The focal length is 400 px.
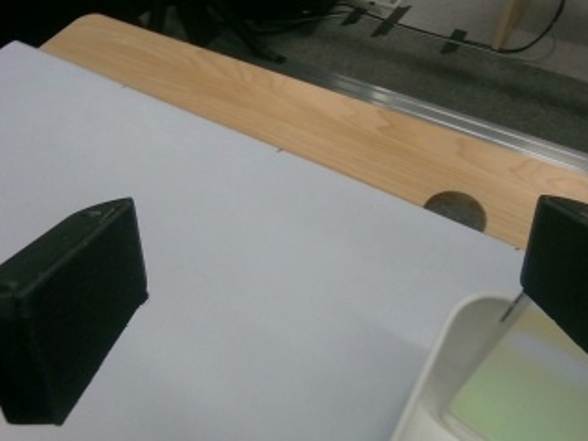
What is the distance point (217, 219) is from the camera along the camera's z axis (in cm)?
32.1

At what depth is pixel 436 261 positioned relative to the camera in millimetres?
275

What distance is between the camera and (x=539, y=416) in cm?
18.6

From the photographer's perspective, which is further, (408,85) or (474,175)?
(408,85)

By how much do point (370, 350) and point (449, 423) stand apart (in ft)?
0.193

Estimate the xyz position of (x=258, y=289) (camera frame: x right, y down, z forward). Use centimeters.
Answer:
(-2.5, 4.9, 28.5)

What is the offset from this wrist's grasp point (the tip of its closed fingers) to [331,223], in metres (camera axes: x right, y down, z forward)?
(0.017, -0.004, 0.192)

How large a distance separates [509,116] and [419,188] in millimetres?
1073

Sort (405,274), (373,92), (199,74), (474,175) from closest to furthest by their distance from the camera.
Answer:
(405,274), (474,175), (199,74), (373,92)

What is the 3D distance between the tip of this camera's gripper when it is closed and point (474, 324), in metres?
0.095

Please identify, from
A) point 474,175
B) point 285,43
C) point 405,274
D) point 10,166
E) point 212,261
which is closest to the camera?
point 405,274

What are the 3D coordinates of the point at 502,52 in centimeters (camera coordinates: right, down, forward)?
(72.1, -58.1, 135.1)

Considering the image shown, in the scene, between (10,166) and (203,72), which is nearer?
(10,166)

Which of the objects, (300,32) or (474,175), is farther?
(300,32)

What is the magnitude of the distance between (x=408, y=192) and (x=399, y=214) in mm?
45

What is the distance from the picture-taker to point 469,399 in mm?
207

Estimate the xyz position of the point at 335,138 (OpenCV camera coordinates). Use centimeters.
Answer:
(3.9, -7.7, 37.8)

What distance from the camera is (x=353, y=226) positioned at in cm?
30.0

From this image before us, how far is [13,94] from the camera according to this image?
0.438 meters

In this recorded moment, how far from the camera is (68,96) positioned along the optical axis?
427mm

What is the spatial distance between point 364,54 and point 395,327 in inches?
54.14

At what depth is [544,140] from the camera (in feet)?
3.752

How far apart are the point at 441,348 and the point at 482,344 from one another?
0.019m

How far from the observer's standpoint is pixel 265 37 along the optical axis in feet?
5.118

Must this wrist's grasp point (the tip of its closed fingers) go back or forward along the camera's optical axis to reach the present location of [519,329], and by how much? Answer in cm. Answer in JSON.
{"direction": "forward", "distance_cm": 5.2}

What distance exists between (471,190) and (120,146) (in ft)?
1.048

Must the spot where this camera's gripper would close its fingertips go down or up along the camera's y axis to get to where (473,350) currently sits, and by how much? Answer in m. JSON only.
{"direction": "down", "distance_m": 0.052}
